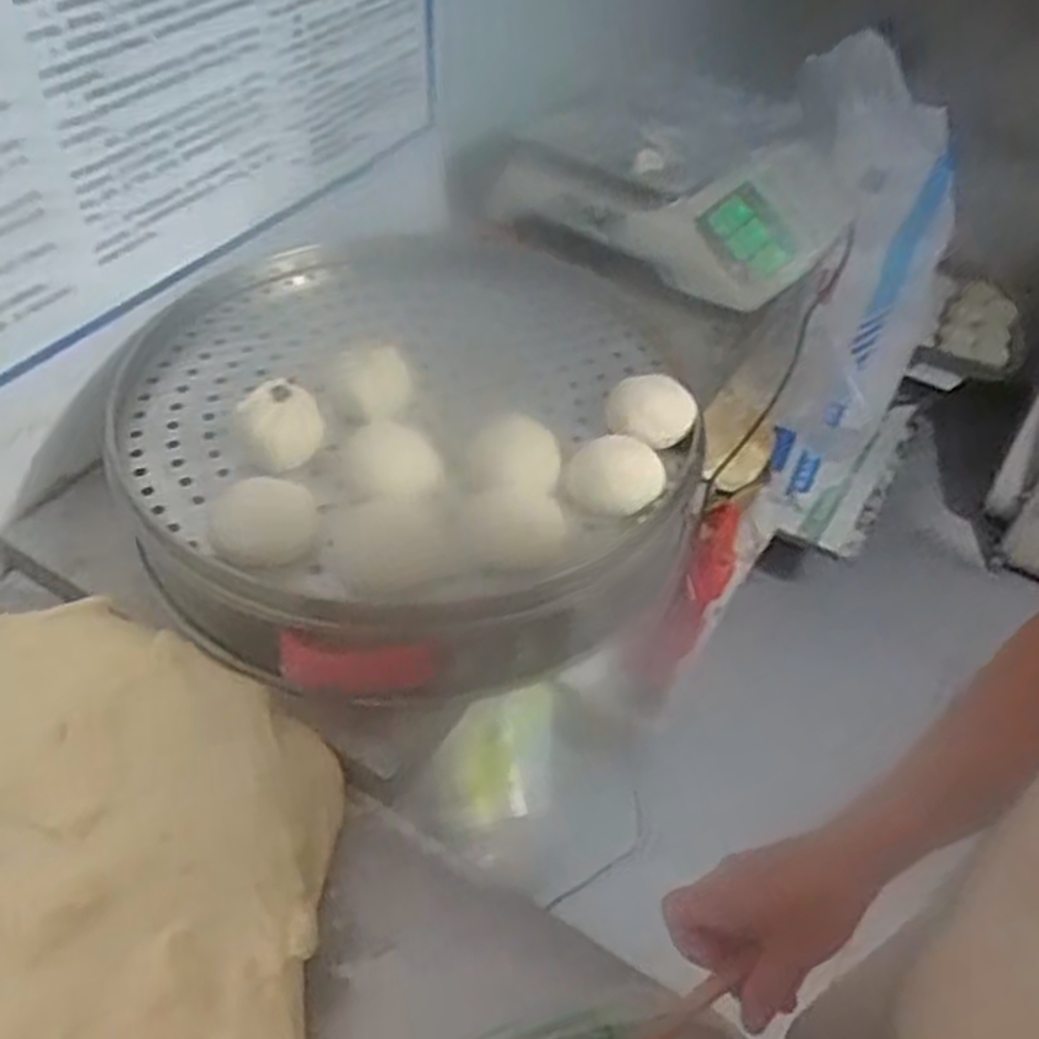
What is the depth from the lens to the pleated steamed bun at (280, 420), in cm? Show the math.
Opposite edges: (264, 382), (298, 468)
Physical span across the line of sight ≈ 6.9 cm
Span in the image = √((298 - 264)² + (468 - 382)²) = 92 px
Focal length ≈ 940 px
Depth = focal length · physical span / span in the image = 940 · 6.9 / 92 = 70.5 cm
